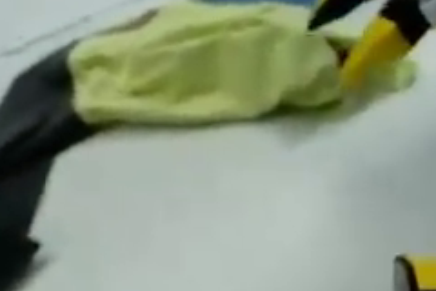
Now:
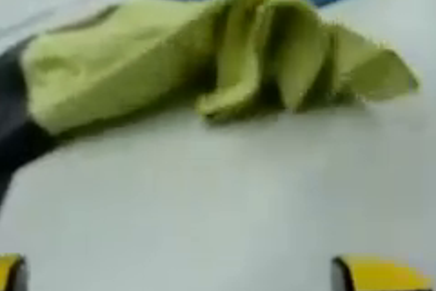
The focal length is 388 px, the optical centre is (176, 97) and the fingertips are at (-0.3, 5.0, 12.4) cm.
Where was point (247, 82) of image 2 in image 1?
[285, 79]
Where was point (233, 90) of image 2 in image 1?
[272, 86]
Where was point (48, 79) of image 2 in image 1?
[91, 76]
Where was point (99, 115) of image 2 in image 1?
[143, 108]
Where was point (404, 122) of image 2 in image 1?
[434, 118]
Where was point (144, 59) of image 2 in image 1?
[187, 59]
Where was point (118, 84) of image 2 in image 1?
[162, 82]
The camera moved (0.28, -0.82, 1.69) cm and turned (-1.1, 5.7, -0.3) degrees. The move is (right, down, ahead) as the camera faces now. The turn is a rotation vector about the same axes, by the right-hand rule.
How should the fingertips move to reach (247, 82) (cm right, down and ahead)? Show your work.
Same point in image 1: (285, 79)
Lens distortion: small
Without the rotation = (285, 79) rotated by (1.1, -5.7, 0.3) degrees = (245, 72)
Disparity in y = 72 - 82 = -10 px
Pixels from centre = 72 - 97 = -25 px
Depth = (focal length * move down - pixels from centre * move ahead) / disparity = (388 * (-0.82) - (-25) * 1.69) / (-10) = (-318.16 - (-42.25)) / (-10) = -275.91 / (-10) = 27.6 cm
Right of the camera ≈ 5.2 cm
Down from the camera ≈ -1.0 cm
From the fingertips = (right, down, depth) - fingertips = (5.2, -1.0, 27.6) - (-0.3, 5.0, 12.4) = (5.5, -6.0, 15.2) cm
If I closed now, would that point be between the fingertips? no
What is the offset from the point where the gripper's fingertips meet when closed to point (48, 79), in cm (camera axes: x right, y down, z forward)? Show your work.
Same point in image 1: (91, 76)
Lens distortion: too large to triangulate
Depth by eye ≈ 32.8 cm
Right of the camera ≈ -11.3 cm
Down from the camera ≈ -1.6 cm
From the fingertips = (right, down, depth) - fingertips = (-11.3, -1.6, 32.8) - (-0.3, 5.0, 12.4) = (-11.0, -6.6, 20.4) cm
If I closed now, would that point be between the fingertips? no
